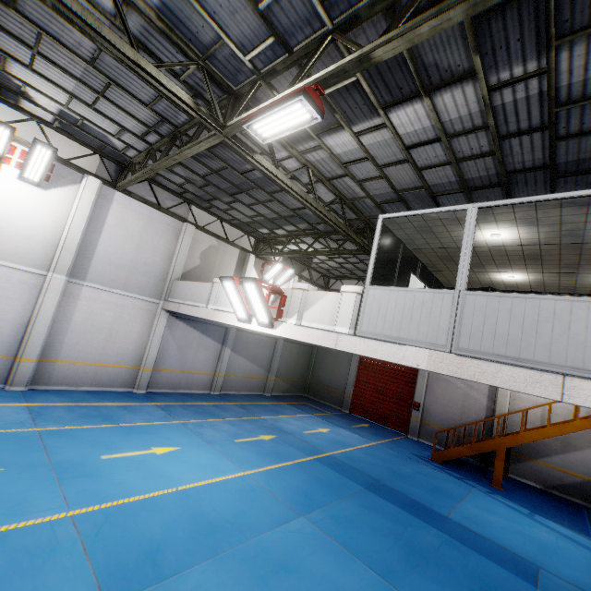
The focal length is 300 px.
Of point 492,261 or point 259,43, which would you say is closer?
point 259,43

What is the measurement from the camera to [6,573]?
385cm

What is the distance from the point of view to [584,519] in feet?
34.3

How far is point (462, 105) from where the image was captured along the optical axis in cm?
605

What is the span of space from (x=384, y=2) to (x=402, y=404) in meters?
17.5

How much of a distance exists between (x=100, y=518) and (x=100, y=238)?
9943mm

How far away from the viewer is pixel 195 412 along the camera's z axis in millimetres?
12164

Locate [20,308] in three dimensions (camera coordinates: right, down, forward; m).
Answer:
(-9.42, 0.46, 10.13)

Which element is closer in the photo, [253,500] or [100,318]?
[253,500]

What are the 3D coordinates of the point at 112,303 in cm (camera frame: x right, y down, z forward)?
(-755, 32, 1216)

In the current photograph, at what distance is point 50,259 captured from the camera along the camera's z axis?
418 inches

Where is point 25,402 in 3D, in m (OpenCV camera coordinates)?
(-8.48, 3.35, 9.27)

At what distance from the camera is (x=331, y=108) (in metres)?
6.80

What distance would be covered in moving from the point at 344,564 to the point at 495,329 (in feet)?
16.7

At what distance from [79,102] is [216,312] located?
755 centimetres

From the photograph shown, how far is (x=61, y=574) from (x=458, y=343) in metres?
6.94

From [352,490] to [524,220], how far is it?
810 centimetres

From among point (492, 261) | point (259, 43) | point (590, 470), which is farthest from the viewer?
point (590, 470)

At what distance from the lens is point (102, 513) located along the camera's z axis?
5301 millimetres

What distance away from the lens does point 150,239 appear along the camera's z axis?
13.1 m

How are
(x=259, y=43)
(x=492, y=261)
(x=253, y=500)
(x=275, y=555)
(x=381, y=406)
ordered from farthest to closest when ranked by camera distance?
(x=381, y=406), (x=492, y=261), (x=253, y=500), (x=259, y=43), (x=275, y=555)

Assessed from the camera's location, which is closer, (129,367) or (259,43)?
(259,43)

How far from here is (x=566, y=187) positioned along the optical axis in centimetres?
767
